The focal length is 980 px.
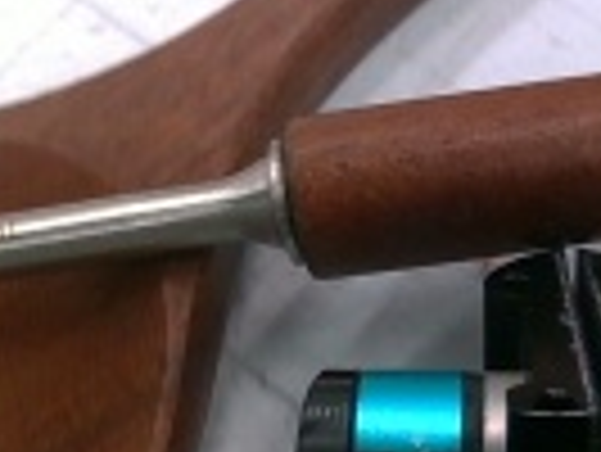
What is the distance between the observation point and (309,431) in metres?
0.083

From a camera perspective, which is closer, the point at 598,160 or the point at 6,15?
the point at 598,160

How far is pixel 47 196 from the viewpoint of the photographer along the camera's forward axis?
0.119 meters

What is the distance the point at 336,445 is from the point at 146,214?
0.040 metres

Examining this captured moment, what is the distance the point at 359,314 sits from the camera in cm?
12.1

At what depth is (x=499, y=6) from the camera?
0.135 m

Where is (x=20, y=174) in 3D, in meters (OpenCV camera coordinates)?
(-0.031, -0.006, 0.121)

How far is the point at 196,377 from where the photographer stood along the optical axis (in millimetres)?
112

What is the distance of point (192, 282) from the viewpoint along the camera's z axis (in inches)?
4.39

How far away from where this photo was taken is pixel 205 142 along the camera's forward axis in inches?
4.60

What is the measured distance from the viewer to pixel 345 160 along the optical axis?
0.103 meters

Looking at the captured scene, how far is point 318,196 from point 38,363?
0.036m

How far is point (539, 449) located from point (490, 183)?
0.087ft

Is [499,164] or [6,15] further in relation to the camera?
[6,15]

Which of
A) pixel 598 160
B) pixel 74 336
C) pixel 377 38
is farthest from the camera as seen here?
pixel 377 38

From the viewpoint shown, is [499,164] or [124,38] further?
[124,38]

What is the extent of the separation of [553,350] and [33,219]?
0.060 m

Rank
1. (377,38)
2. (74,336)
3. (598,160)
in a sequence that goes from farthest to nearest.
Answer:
(377,38), (74,336), (598,160)

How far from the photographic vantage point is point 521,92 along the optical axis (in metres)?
0.091

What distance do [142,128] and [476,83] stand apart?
4.4 centimetres

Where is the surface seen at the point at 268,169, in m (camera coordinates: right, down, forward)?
(-0.003, -0.006, 0.109)

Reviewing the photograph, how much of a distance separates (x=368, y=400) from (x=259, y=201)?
3.3 centimetres

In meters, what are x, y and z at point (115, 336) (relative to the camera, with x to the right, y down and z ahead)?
(-0.020, 0.012, 0.112)
